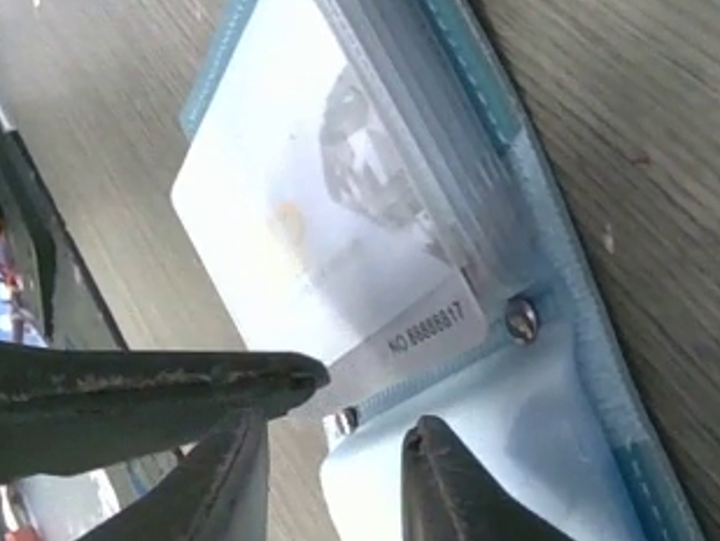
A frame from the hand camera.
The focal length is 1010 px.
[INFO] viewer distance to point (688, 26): 109 mm
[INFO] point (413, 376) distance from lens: 156 mm
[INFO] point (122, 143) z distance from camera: 318 mm
